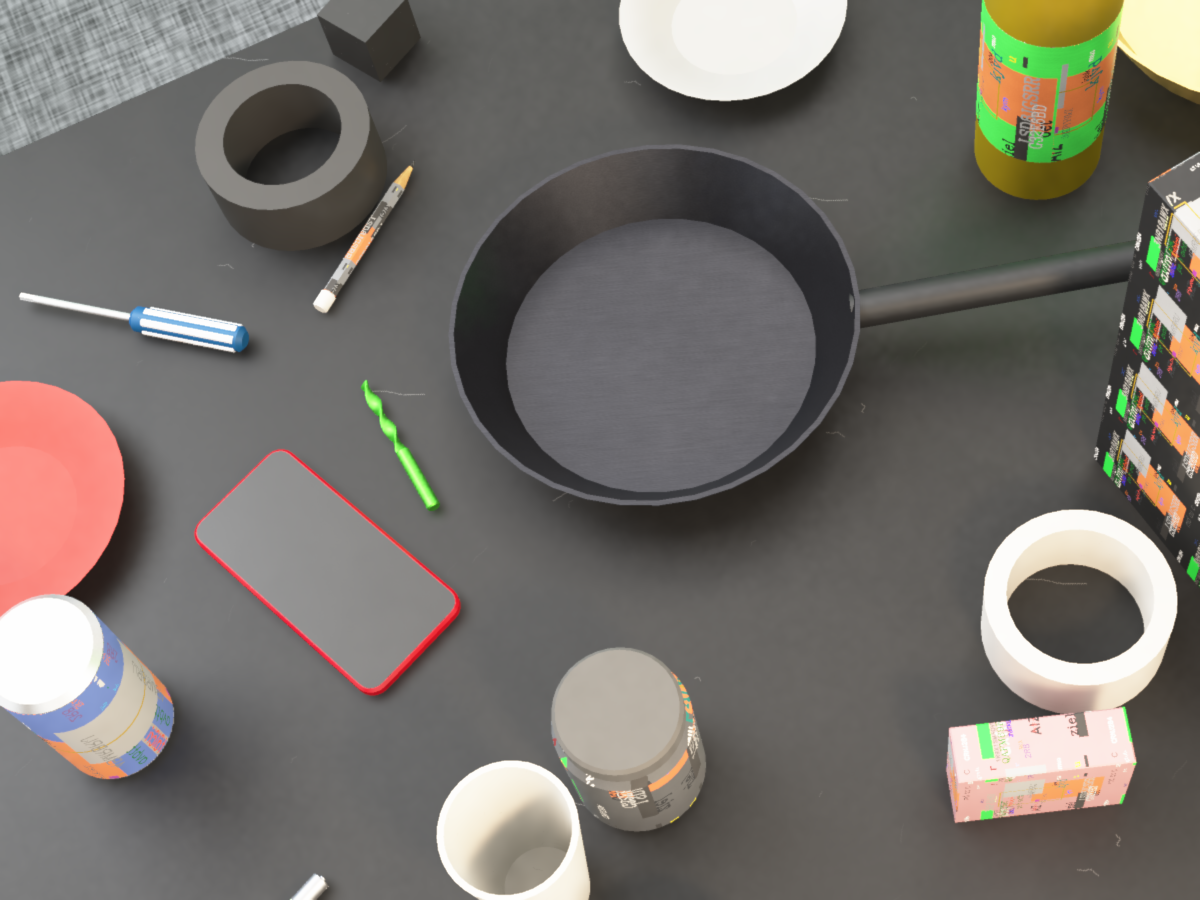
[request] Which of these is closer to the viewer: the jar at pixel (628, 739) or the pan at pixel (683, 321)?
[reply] The jar.
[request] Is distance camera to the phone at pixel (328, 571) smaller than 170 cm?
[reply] Yes.
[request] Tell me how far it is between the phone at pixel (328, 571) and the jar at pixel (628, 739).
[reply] Approx. 25 cm.
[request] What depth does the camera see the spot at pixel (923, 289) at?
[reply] Approx. 115 cm.
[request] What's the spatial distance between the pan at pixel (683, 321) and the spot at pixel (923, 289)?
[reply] Approx. 15 cm.
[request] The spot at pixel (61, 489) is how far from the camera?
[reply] Approx. 122 cm.
